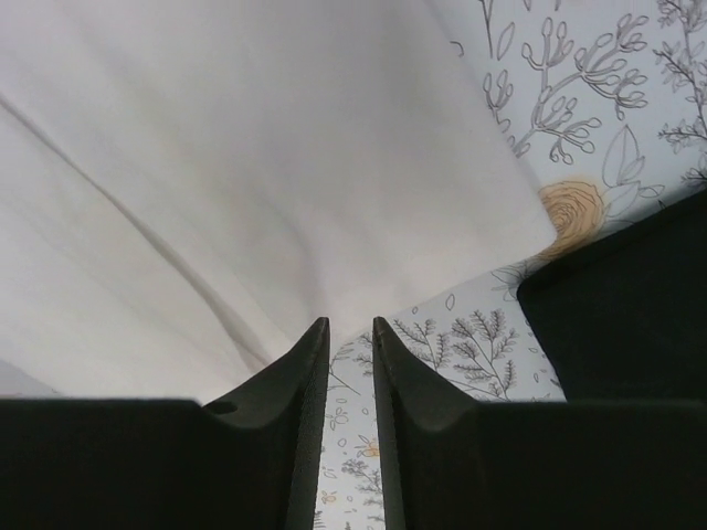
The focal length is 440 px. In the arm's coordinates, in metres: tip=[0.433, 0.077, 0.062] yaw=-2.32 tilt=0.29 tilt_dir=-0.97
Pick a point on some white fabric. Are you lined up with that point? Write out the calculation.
White fabric: pixel (263, 166)
Where the gripper would land: (343, 248)
Offset right in the picture: about -0.031 m
Offset up in the picture: about 0.039 m
Picture right, in the arm's axes = (cos(yaw), sin(yaw)) = (cos(-2.32), sin(-2.32)) = (-0.681, -0.732)
Picture up, in the arm's axes = (-sin(yaw), cos(yaw)) = (0.732, -0.681)
Move = offset right * picture right + offset up * picture up = -0.031 * (-0.681, -0.732) + 0.039 * (0.732, -0.681) = (0.050, -0.004) m
Target = tip + move = (0.433, 0.077) + (0.050, -0.004) = (0.483, 0.073) m
Distance to move = sqrt(0.050^2 + (-0.004)^2) = 0.050 m
Lined up (within 0.02 m)? 0.050 >= 0.02, so no
